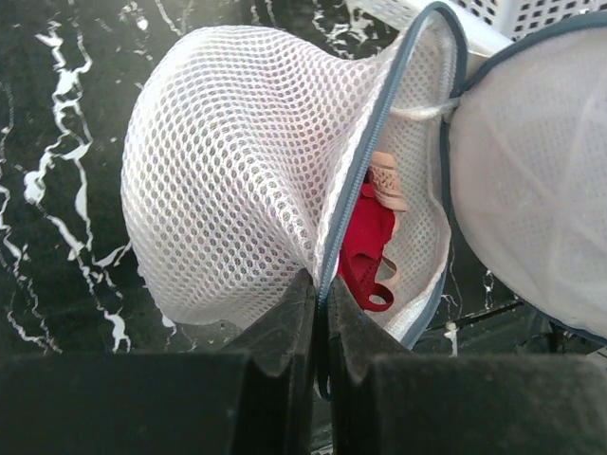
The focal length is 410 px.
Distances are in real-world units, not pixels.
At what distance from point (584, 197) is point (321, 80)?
12.5 cm

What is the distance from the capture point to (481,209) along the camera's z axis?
0.700ft

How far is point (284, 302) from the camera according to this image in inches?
4.31

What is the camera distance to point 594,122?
0.516 feet

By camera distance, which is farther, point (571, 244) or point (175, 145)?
point (571, 244)

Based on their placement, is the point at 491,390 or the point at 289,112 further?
the point at 289,112

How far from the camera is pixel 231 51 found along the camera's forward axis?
6.60 inches

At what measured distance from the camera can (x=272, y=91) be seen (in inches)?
6.34

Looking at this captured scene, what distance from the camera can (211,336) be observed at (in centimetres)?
31.8

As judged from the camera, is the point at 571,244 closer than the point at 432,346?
Yes

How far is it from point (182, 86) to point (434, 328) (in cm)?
32.0

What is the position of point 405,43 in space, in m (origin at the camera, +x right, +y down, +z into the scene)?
(0.035, -0.064, 0.140)

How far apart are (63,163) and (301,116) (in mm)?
200

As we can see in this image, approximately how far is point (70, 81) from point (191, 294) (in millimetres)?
199

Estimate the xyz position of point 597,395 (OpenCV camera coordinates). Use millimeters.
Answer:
(23, 13, 30)

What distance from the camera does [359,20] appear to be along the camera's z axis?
1.092 feet

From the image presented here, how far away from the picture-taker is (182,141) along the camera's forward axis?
15.3cm

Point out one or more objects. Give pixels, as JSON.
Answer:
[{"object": "bra", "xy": [368, 238]}]
